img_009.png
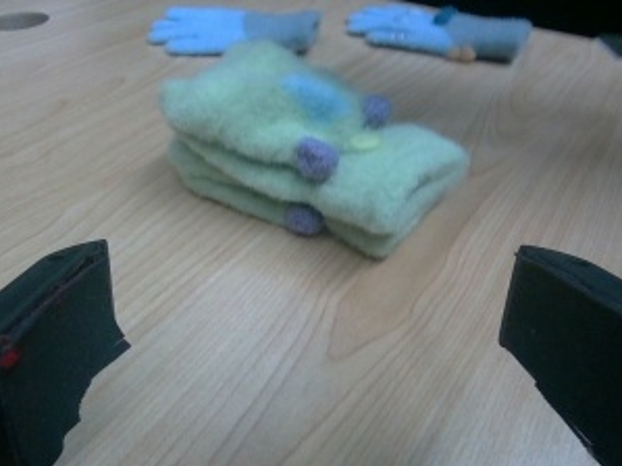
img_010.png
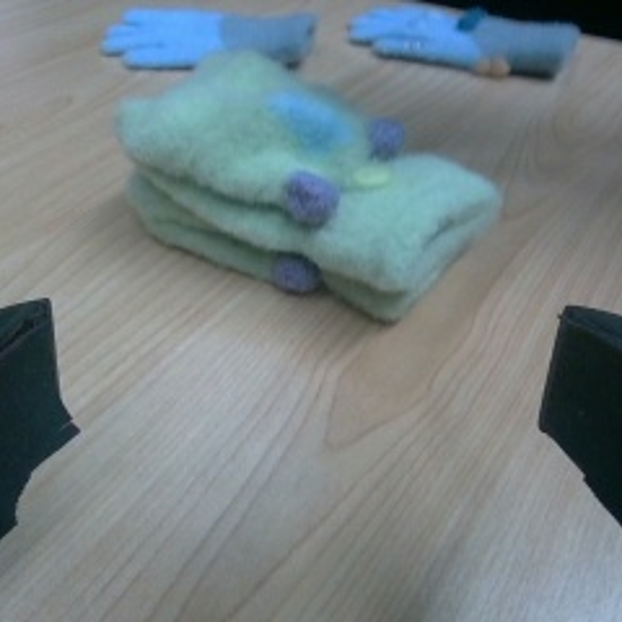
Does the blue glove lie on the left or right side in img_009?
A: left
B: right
A
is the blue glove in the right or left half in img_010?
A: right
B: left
B
